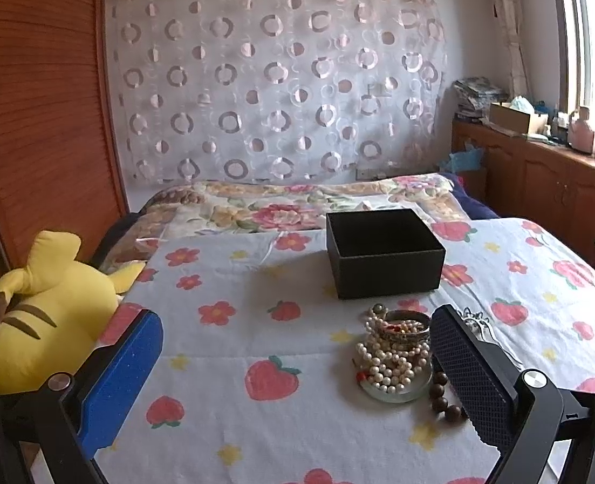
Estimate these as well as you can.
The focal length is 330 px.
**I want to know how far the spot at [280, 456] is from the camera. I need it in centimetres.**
21.1 centimetres.

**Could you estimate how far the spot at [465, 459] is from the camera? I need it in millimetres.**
187 millimetres.

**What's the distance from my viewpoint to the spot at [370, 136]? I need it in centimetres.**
214.5 centimetres.

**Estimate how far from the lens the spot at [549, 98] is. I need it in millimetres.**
1512 millimetres.

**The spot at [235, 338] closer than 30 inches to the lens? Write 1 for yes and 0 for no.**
1

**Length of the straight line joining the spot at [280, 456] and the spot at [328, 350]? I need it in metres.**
0.121 metres.

